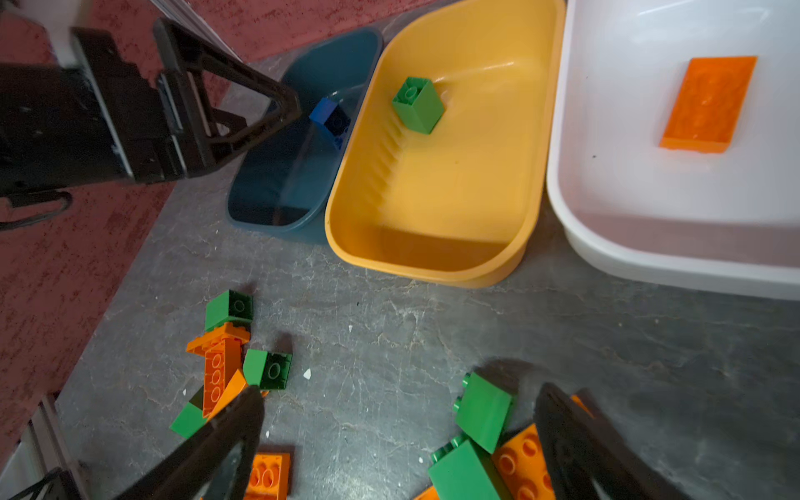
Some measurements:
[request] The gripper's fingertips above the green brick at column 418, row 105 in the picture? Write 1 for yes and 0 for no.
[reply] 0.
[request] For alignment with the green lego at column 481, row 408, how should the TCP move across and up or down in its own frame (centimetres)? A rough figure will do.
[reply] Right 5 cm and down 7 cm.
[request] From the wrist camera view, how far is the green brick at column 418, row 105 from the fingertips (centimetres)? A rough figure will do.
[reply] 25 cm.
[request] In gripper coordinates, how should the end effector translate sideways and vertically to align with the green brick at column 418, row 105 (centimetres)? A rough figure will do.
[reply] Right 3 cm and up 8 cm.
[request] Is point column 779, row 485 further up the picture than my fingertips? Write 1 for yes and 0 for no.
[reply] 0.
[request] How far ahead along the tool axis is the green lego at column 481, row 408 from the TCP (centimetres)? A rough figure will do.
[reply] 5 cm.
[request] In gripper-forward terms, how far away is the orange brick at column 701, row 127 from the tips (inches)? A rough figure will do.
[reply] 5 in.
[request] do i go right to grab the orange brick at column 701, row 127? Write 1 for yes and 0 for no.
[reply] 1
